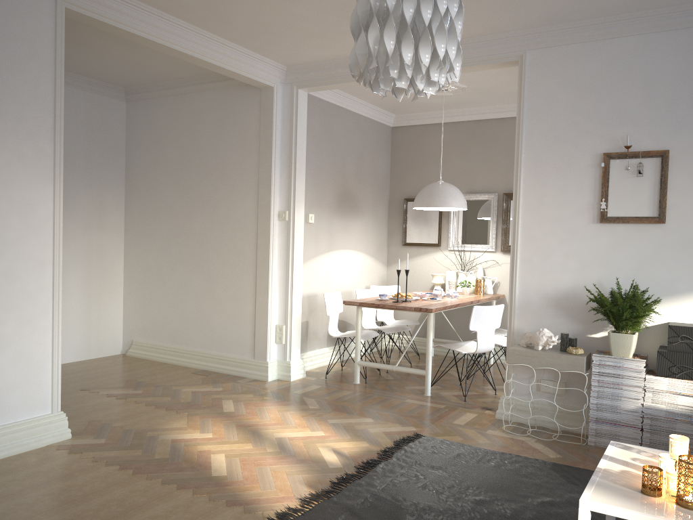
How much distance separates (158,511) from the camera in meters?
2.76

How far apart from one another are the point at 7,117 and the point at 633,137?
3813mm

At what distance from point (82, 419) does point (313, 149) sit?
316 centimetres

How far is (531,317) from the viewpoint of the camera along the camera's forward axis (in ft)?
14.1

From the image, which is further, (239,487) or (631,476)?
(239,487)

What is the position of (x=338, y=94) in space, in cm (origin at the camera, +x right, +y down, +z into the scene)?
(-9, -177, 606)

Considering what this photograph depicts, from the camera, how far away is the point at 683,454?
184 cm

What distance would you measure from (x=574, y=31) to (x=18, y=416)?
168 inches

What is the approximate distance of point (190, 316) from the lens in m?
5.90

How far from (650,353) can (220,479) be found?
280cm

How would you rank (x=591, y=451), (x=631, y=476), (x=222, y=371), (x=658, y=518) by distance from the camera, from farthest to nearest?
(x=222, y=371) > (x=591, y=451) > (x=631, y=476) > (x=658, y=518)

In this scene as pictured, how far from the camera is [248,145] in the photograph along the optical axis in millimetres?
5466

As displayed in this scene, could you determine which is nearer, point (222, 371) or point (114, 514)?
point (114, 514)

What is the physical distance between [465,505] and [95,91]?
525 cm

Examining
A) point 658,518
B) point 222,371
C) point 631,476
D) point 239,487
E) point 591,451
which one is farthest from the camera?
point 222,371

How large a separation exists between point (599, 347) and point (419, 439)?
1384 mm

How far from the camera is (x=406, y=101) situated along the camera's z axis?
639cm

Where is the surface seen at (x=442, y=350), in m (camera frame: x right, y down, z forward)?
(1.10, 0.93, 6.91)

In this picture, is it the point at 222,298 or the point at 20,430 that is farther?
the point at 222,298

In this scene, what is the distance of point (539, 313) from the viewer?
14.0 ft

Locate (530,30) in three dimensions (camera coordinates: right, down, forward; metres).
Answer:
(1.28, -1.66, 4.18)

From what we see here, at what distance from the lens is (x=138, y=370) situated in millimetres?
5676

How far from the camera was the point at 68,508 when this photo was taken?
2.76m
